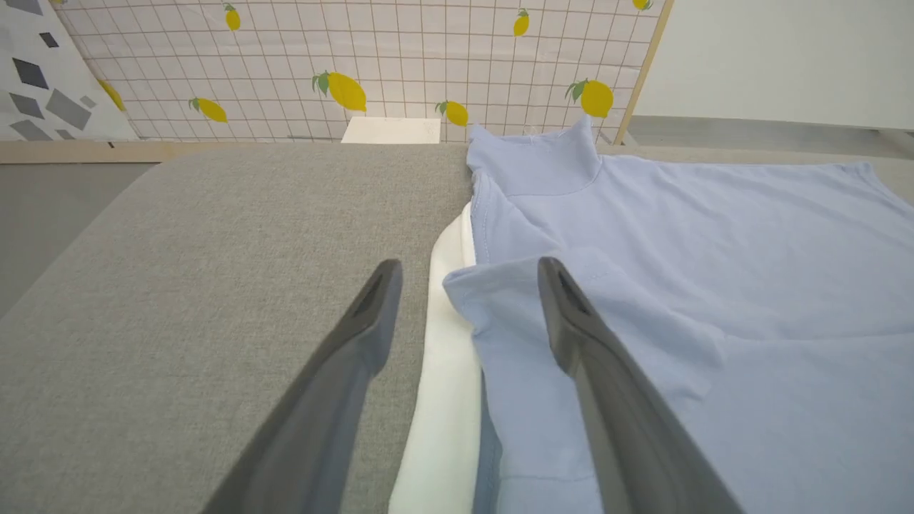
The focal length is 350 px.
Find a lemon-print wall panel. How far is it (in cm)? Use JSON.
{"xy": [400, 56], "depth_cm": 71.8}
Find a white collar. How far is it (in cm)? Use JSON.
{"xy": [443, 371], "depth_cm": 19.5}
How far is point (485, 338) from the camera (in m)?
0.203
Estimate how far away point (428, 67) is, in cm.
73.6
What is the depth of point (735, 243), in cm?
26.6
